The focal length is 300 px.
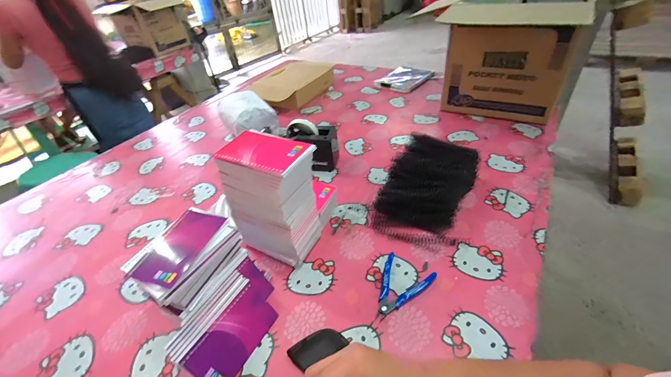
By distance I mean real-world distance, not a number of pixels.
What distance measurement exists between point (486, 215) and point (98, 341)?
0.719 metres

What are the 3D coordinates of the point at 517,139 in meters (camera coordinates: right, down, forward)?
(0.487, -0.131, 0.797)

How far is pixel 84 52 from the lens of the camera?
1.396 metres

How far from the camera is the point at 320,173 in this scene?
75.6 cm

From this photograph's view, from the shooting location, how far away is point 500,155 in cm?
74.8

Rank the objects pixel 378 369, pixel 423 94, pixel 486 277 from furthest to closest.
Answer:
pixel 423 94
pixel 486 277
pixel 378 369

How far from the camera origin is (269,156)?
444 mm

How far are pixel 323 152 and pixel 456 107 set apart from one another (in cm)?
47.9

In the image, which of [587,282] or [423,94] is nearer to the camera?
[423,94]

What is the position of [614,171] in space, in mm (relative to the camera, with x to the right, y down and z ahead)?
(1617, -97, 1729)

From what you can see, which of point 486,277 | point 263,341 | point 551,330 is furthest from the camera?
point 551,330

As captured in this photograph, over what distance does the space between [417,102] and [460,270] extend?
683 millimetres

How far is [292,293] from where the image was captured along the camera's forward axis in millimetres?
507

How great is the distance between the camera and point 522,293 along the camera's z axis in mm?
469

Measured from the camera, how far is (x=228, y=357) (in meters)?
0.412

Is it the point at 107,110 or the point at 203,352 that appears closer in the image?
the point at 203,352

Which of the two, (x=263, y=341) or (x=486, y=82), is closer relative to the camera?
(x=263, y=341)

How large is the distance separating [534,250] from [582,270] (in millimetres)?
1162

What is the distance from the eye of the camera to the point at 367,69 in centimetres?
132.6

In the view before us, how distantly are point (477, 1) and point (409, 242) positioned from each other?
0.819m

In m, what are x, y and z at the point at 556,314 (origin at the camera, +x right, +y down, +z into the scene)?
(0.931, 0.531, 1.258)

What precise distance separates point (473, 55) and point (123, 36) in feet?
7.036

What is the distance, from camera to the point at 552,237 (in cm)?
143.5
